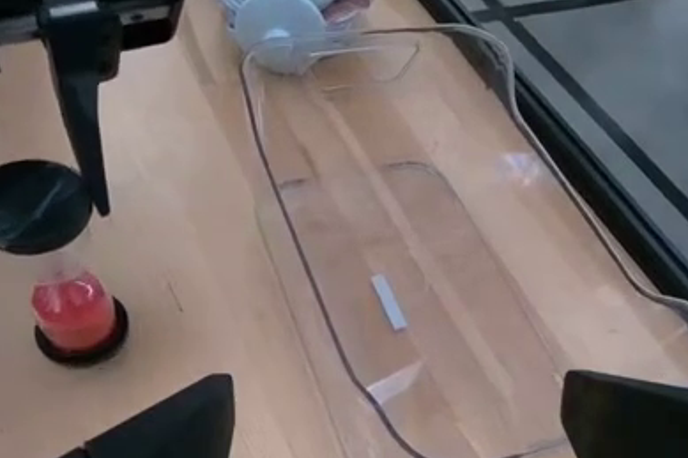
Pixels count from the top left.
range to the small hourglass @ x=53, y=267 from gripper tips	9.1 inches
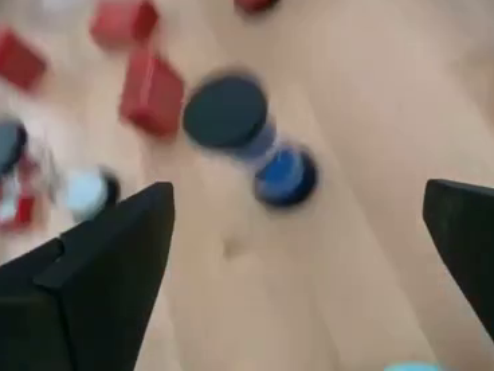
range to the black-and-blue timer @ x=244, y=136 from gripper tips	3.9 inches
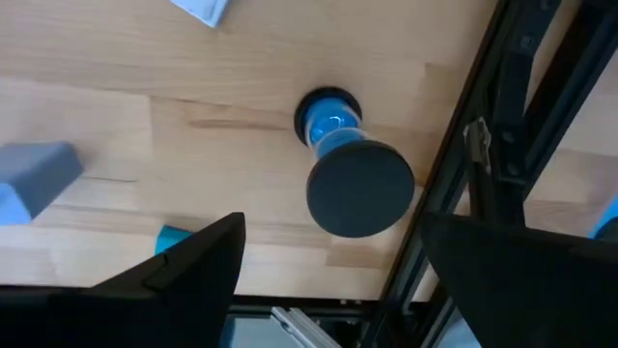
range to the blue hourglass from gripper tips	0.9 inches
